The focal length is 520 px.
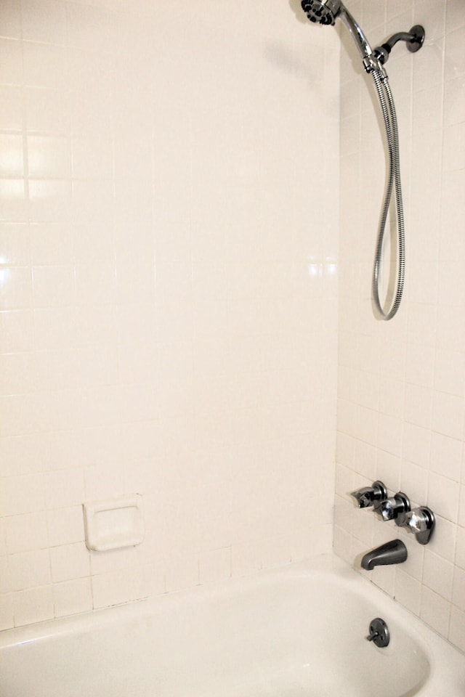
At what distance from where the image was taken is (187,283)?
5.13 ft

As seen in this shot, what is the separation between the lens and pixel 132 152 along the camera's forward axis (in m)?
1.47

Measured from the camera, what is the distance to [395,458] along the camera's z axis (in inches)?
60.8

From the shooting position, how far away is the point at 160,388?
156 cm

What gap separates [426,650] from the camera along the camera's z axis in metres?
1.36

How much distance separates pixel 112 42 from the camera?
1418 millimetres

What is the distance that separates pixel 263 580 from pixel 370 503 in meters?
0.45

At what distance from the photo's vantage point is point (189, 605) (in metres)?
1.61

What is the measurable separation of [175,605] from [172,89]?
5.01 ft

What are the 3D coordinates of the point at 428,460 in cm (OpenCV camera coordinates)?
(53, 31, 142)

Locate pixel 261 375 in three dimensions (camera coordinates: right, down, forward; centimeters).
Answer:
(10, 9, 170)

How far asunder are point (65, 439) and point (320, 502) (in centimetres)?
90

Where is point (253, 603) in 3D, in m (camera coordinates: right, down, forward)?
(0.07, 0.82, 1.68)

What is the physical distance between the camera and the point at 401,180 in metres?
1.46

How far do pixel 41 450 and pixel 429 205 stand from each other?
1245mm

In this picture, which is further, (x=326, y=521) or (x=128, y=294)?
(x=326, y=521)

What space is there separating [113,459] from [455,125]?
4.19ft

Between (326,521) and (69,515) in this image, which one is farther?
(326,521)

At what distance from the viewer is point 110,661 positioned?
152cm

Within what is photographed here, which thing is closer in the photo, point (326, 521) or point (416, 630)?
point (416, 630)

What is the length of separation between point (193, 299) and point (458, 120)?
840 millimetres
